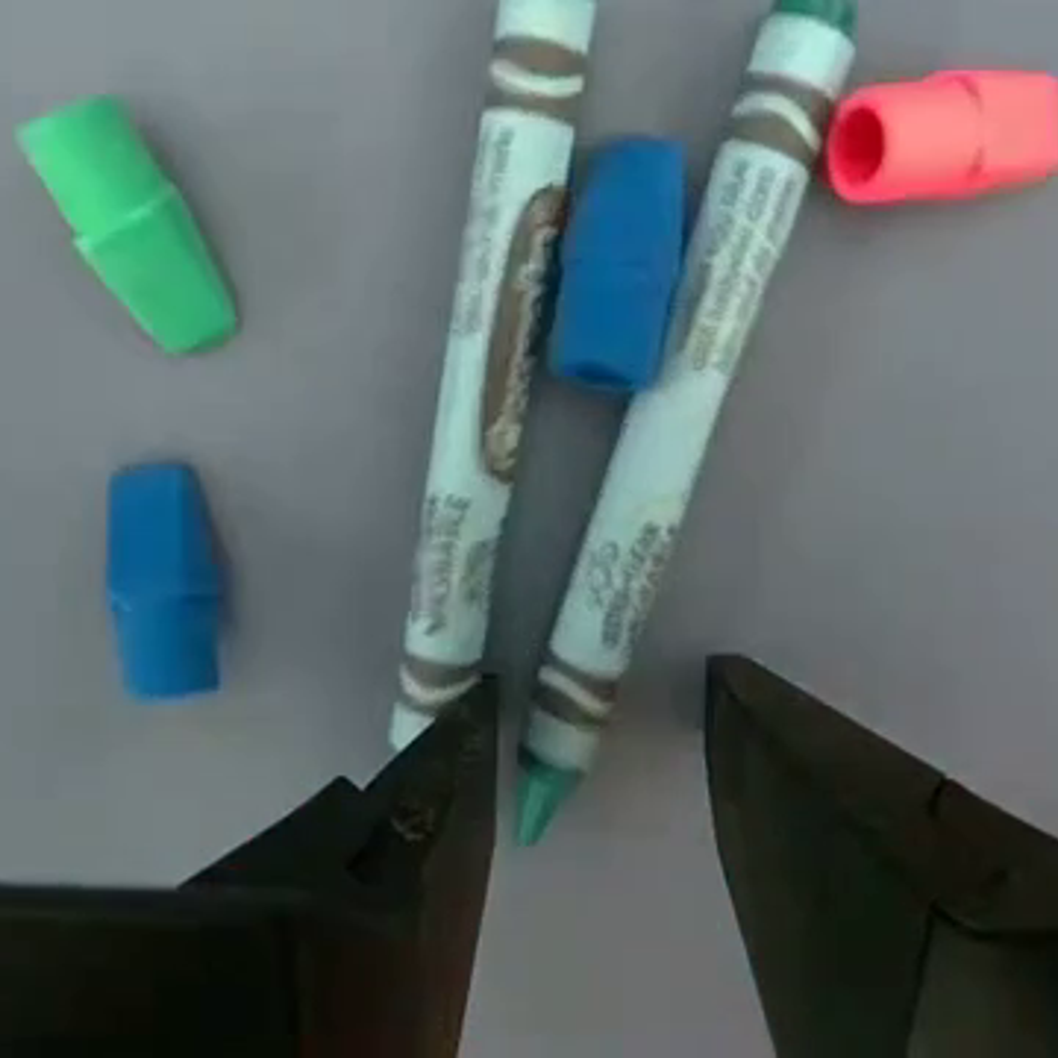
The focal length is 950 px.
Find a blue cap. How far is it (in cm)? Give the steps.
Pixel: (621, 260)
Opposite edges: (596, 386), (646, 138)
Span in the image = √((646 - 596)² + (386 - 138)²) = 253 px
True span ≈ 2.3 cm
Depth = focal length × true span / span in the image = 950 × 2.3 / 253 = 8.6 cm
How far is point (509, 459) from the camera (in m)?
0.10
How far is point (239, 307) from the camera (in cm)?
9.8
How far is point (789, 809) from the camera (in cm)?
8.0
